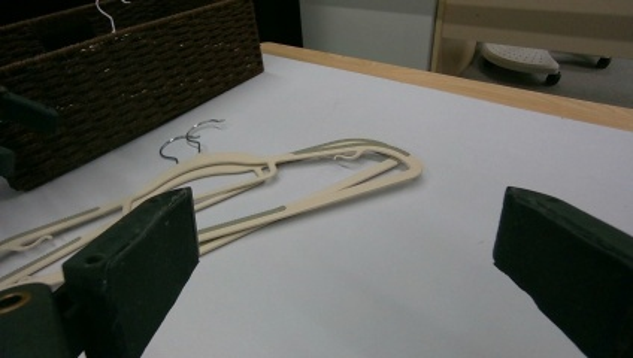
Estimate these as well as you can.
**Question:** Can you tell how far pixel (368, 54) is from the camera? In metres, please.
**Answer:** 1.60 metres

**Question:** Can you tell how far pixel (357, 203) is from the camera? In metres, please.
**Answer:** 0.30 metres

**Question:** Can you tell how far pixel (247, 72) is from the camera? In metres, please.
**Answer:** 0.52 metres

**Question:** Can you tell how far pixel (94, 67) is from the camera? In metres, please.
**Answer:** 0.36 metres

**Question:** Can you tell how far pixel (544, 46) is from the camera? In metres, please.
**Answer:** 1.20 metres

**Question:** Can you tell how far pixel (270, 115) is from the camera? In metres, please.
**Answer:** 0.44 metres

